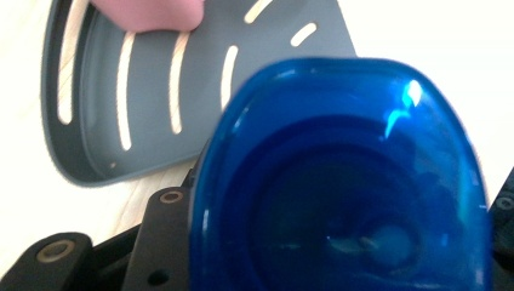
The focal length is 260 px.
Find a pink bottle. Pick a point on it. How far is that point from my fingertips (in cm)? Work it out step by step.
Where the fingertips would meet: at (279, 163), depth ≈ 11.4 cm
Pink bottle: at (140, 15), depth ≈ 17.1 cm
Ahead = object depth − fingertip depth = 17.1 − 11.4 = 5.7 cm
Right of the fingertips ≈ -8.6 cm
Down from the fingertips ≈ -9.3 cm
Straight-line distance = √(ahead² + right² + down²) = √(5.7² + (-8.6)² + (-9.3)²) = 13.9 cm
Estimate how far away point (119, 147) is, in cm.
20.1
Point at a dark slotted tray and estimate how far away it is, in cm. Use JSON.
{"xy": [93, 159], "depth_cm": 19.8}
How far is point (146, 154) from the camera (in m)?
0.20
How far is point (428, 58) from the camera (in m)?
0.21
